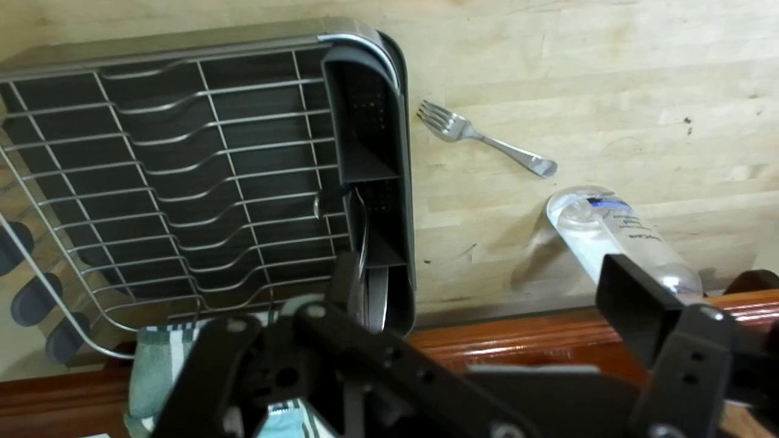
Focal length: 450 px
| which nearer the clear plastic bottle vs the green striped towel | The green striped towel. |
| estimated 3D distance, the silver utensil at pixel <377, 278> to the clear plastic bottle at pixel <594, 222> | 28 centimetres. |
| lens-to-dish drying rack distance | 45 centimetres. |
